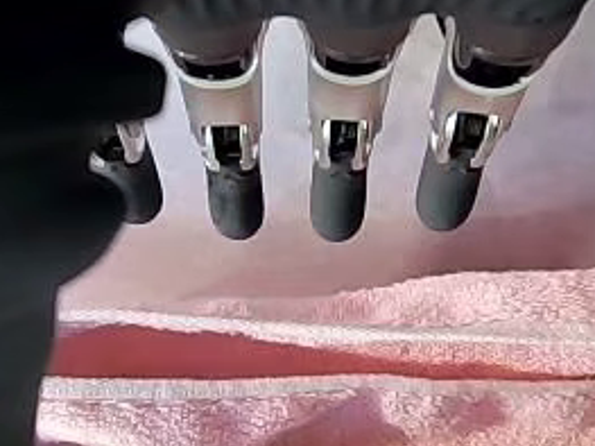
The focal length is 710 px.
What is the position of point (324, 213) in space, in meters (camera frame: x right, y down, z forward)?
(0.007, -0.002, 0.182)

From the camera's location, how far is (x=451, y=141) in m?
0.155

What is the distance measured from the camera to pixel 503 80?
0.440 feet

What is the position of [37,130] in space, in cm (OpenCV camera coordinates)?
(-2.0, -0.7, 5.6)

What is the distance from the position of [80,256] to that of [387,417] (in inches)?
7.38

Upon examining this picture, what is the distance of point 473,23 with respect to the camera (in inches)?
3.95

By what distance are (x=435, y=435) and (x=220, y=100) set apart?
148 millimetres

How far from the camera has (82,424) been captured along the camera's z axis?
0.210m

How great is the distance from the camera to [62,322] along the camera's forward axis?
0.201m

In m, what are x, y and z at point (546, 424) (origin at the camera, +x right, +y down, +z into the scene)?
(0.088, 0.071, 0.245)

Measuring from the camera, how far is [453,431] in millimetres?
238

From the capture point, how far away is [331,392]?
0.223 meters

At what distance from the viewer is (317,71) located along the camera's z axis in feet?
0.460

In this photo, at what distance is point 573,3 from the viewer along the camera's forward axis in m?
0.096
